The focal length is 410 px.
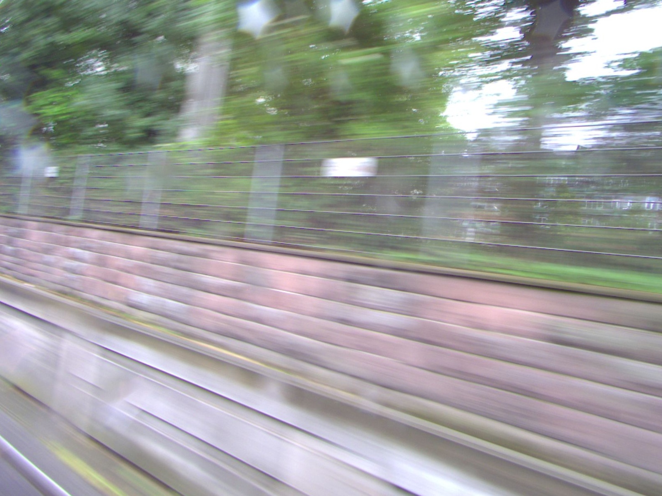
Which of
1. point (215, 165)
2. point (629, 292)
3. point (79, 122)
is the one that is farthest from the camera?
point (79, 122)

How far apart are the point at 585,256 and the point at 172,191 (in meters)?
5.77

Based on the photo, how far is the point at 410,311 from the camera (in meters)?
3.95

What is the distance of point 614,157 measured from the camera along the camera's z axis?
3.33 meters

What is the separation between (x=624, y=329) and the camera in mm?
2877

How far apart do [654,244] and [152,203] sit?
6597 millimetres

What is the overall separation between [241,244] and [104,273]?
3.41 meters

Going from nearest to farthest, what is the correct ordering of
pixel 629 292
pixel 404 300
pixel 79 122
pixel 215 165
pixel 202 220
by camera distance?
pixel 629 292
pixel 404 300
pixel 202 220
pixel 215 165
pixel 79 122

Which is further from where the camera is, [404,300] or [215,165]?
[215,165]

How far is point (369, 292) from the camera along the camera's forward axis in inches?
165

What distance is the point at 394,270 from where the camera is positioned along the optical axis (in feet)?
13.4

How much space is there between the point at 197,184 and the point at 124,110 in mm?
2935

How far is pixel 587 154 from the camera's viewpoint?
127 inches

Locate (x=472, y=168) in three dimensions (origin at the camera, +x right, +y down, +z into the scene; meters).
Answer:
(1.34, -0.72, 3.82)

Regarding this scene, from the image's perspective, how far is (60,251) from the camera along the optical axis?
8.44 meters

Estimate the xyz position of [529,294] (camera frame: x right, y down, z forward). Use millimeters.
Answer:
(1670, 371, 3313)

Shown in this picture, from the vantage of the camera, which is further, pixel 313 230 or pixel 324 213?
pixel 324 213

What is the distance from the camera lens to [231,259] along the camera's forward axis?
5.49 m

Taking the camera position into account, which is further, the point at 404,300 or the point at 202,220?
the point at 202,220

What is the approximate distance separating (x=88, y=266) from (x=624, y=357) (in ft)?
26.8

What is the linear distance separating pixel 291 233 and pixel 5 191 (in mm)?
8970

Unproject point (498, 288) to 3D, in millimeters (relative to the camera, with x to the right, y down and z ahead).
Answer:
(1468, 339, 3475)

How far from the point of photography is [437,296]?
3.76 meters
